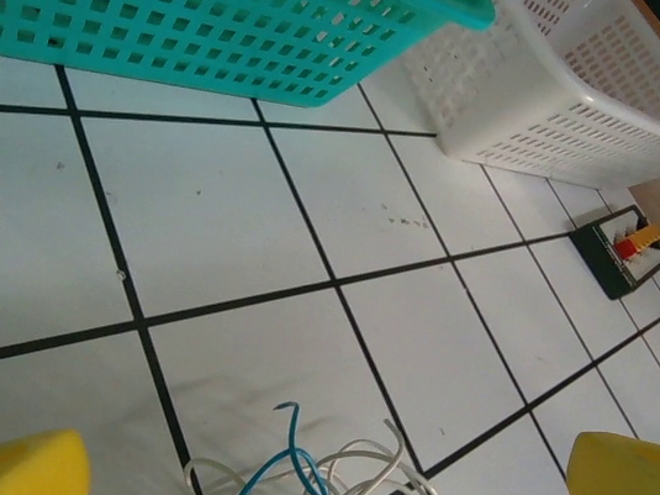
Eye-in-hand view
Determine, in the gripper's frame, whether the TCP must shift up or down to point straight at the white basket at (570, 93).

Shift up.

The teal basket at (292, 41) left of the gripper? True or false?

True.

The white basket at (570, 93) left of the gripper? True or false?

False.

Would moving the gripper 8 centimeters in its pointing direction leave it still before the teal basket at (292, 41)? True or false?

True.

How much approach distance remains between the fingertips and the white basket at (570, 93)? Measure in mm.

225 millimeters along the approach axis.

